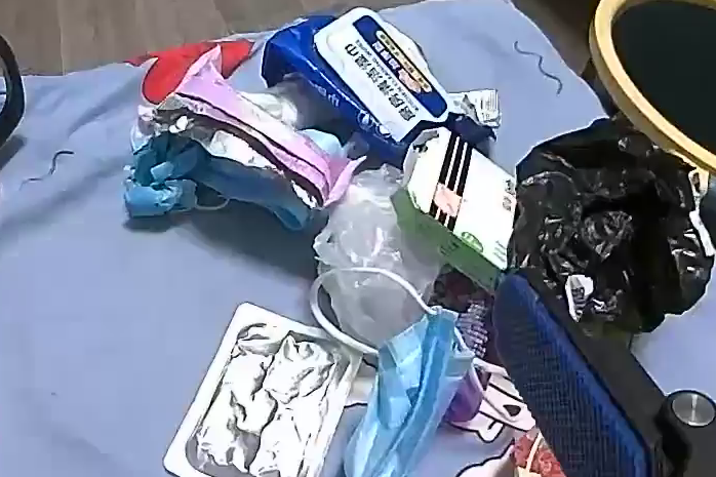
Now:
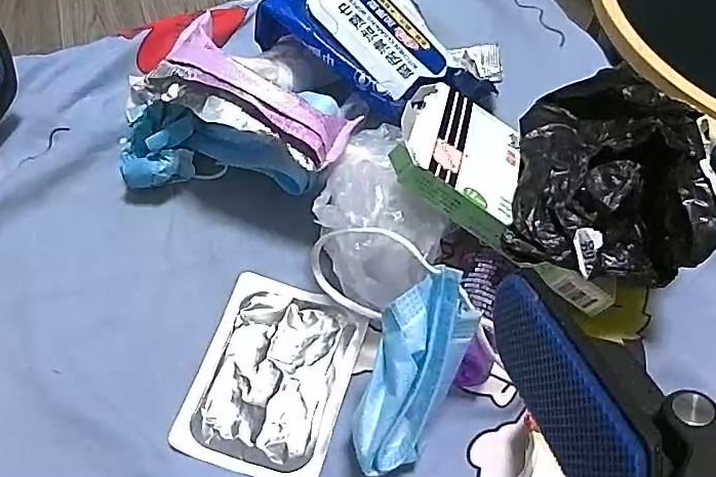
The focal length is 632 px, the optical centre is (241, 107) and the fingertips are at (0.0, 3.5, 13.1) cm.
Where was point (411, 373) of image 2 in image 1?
[404, 408]
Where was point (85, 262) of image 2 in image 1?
[86, 285]
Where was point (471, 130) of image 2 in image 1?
[470, 175]
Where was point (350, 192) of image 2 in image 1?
[351, 231]
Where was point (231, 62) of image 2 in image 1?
[239, 97]
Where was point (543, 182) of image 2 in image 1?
[537, 228]
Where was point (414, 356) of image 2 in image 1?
[408, 392]
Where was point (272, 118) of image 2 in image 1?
[277, 155]
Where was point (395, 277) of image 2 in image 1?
[391, 315]
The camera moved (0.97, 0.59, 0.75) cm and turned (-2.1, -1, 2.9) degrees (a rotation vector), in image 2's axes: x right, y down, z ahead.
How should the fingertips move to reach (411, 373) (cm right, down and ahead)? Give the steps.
In image 1: (404, 408)
Lens distortion: too large to triangulate
Estimated depth: about 21.6 cm
Right of the camera: about 6.4 cm
Down from the camera: about 10.0 cm
Offset = (right, down, depth) - fingertips = (6.4, 10.0, 21.6) - (0.0, 3.5, 13.1) = (6.4, 6.5, 8.5) cm
Between the fingers? no
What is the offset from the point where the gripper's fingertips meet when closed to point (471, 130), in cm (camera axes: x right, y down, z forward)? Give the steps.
In image 1: (470, 175)
Lens distortion: too large to triangulate
Estimated depth: about 28.8 cm
Right of the camera: about 11.0 cm
Down from the camera: about 1.1 cm
Offset = (right, down, depth) - fingertips = (11.0, 1.1, 28.8) - (0.0, 3.5, 13.1) = (11.0, -2.4, 15.7) cm
Between the fingers? no
